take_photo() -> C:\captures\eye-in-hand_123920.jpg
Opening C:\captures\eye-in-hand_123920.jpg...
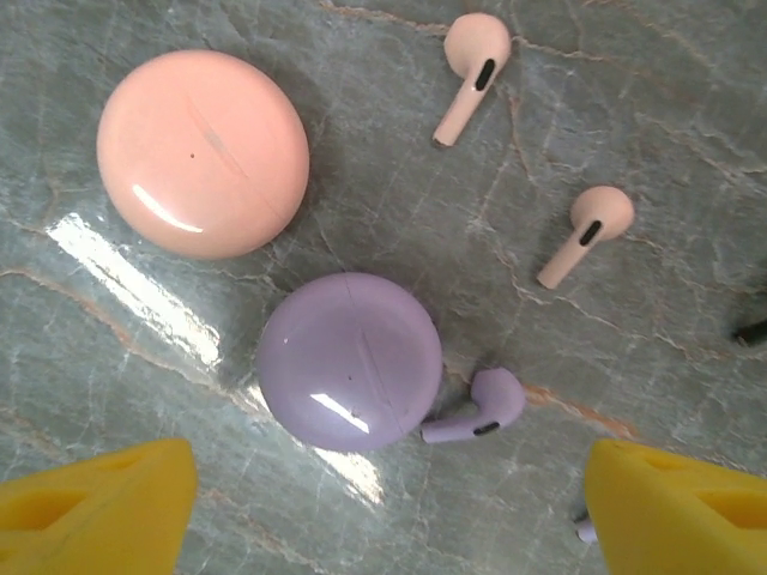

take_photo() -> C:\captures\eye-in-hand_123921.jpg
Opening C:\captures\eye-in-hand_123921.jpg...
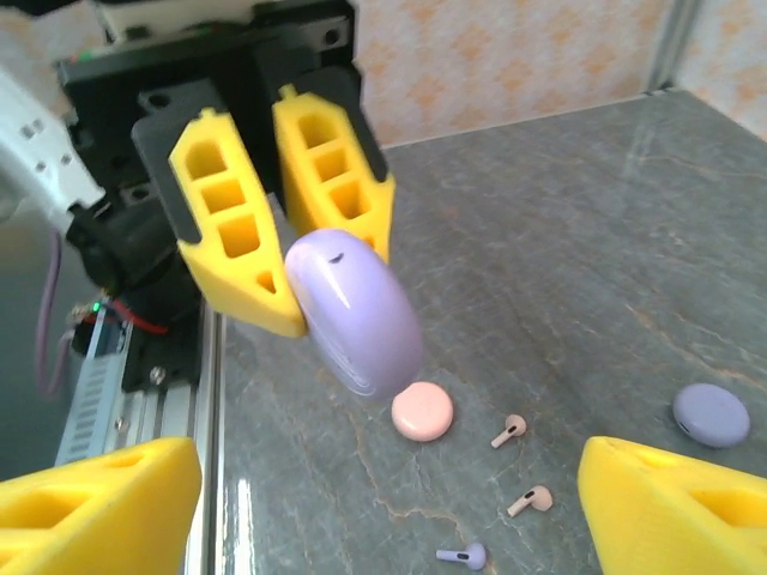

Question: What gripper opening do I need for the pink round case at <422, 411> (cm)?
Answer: About 5.0 cm

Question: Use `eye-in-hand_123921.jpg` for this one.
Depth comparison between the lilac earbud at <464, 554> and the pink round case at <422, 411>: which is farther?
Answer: The pink round case

